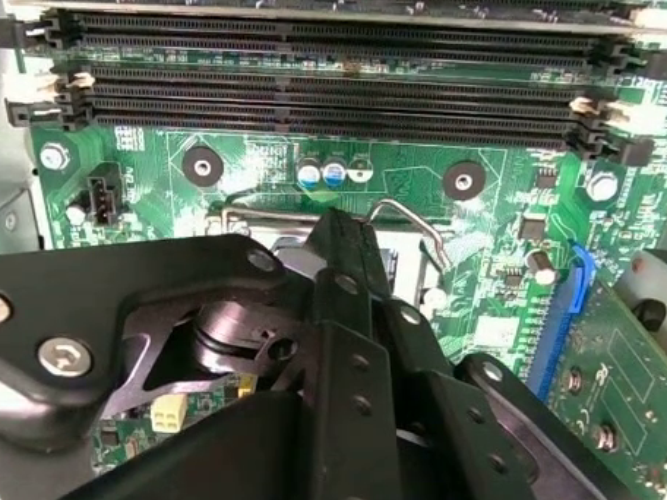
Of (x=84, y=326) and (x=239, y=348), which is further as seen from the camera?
(x=239, y=348)

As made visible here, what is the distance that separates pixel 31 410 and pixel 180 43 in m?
0.11

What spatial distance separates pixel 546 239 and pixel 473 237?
2.2 centimetres

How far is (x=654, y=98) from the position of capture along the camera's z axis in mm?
160

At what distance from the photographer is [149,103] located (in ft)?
0.51

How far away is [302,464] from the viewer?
0.07 metres

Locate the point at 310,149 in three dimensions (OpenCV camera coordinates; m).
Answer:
(-0.007, -0.029, 0.168)

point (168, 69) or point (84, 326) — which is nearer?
point (84, 326)

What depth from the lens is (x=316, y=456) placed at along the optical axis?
69 mm

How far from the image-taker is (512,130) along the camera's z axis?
6.30 inches

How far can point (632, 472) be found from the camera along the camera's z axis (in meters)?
0.14

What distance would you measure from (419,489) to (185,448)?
0.03 meters

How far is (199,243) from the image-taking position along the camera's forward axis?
108 mm

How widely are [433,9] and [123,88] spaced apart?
0.08 m

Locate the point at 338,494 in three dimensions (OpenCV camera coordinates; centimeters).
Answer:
(0.1, 2.8, 6.4)

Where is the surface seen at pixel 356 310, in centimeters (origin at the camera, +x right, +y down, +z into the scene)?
(0.4, 1.2, 11.3)

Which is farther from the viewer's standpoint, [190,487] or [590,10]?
[590,10]

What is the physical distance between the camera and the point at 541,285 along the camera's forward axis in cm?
18.8

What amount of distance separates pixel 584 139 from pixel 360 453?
112 millimetres

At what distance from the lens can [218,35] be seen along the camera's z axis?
14.9cm

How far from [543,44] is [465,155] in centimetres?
3.5

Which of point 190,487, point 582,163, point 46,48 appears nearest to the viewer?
point 190,487

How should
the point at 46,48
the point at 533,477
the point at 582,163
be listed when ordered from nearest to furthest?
the point at 533,477 → the point at 46,48 → the point at 582,163
